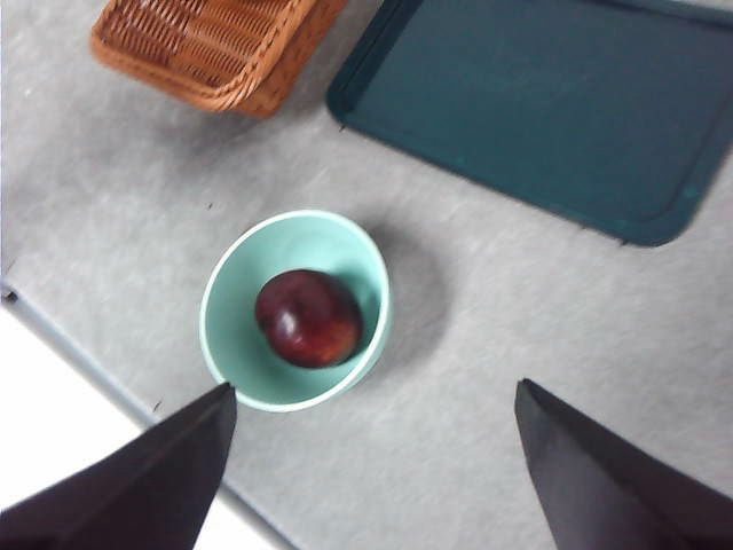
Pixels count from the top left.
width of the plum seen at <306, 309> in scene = 0.056 m
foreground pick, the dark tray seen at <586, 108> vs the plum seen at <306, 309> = the plum
